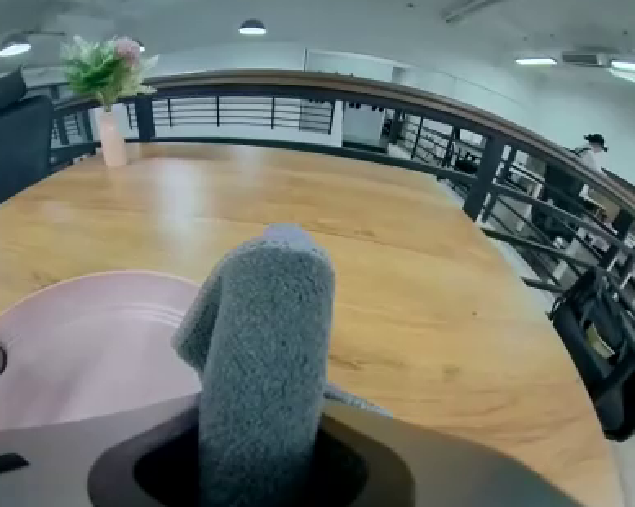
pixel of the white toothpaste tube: not in view
nearest pick (the point at <307, 132>, the point at <182, 168>): the point at <182, 168>
the grey fleecy cloth seen at <266, 333> depth from viewpoint: 7 cm
less depth (the point at <111, 88> vs the point at <480, 379>): the point at <480, 379>
